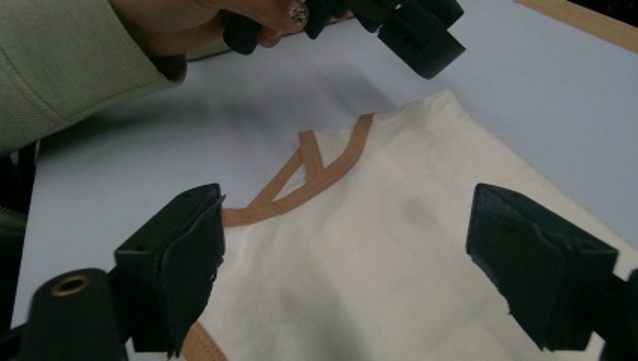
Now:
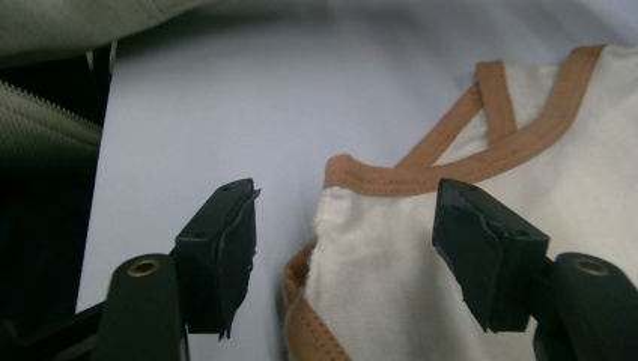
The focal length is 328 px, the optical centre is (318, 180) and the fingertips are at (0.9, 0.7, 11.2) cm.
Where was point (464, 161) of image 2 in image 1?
[291, 195]
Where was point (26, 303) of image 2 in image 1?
out of view
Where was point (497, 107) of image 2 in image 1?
[311, 159]
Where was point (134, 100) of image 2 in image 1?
[57, 187]
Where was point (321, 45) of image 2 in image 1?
[198, 133]
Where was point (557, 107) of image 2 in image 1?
[348, 154]
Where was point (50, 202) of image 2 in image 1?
out of view
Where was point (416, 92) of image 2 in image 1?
[261, 157]
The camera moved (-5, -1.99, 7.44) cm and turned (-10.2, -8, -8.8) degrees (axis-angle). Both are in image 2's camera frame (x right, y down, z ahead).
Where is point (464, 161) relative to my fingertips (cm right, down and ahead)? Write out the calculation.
In image 1: (291, 195)
Lens distortion: small
Corrected for the turn = (291, 195) rotated by (10.2, 8, 8.8) degrees = (339, 136)
Shift in x = 339 − 464 = -125 px
Pixels from centre = 339 − 318 = 21 px
Depth = (focal length × move right − pixels from centre × move ahead) ÷ shift = (328 × (-5) − 21 × 7.44) ÷ (-125) = (-1640 − 156.24) ÷ (-125) = -1796.24 ÷ (-125) = 14.4 cm
Right of the camera = (x − centre x) × depth ÷ focal length = (464 − 318) × 14.4 ÷ 328 = 6.4 cm
Down from the camera = (y − centre y) × depth ÷ focal length = (161 − 180) × 14.4 ÷ 328 = -0.8 cm
From the fingertips = (right, down, depth) − fingertips = (6.4, -0.8, 14.4) − (0.9, 0.7, 11.2) = (5.5, -1.5, 3.2) cm
Would closing now pinch that exact spot? no
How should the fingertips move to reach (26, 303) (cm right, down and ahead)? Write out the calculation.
In image 1: out of view, so can't triangulate
Estimated depth ≈ 14.6 cm
Right of the camera = (x − centre x) × depth ÷ focal length = (26 − 318) × 14.6 ÷ 328 = -13.0 cm
Down from the camera = (y − centre y) × depth ÷ focal length = (303 − 180) × 14.6 ÷ 328 = 5.5 cm
From the fingertips = (right, down, depth) − fingertips = (-13.0, 5.5, 14.6) − (0.9, 0.7, 11.2) = (-13.9, 4.8, 3.4) cm
Would closing now pinch that exact spot? no
